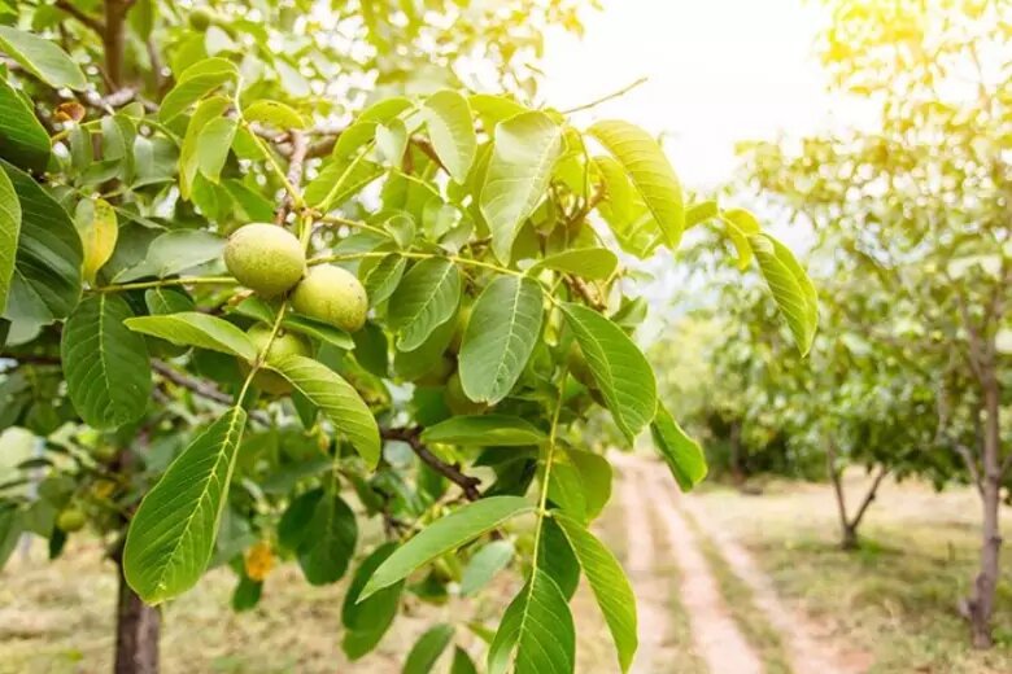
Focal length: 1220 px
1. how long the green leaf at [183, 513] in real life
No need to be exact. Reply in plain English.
About 5 inches.
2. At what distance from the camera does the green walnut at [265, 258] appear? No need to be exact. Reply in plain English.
29 inches.
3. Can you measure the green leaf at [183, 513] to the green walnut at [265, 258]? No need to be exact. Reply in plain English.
The distance is about 7 inches.
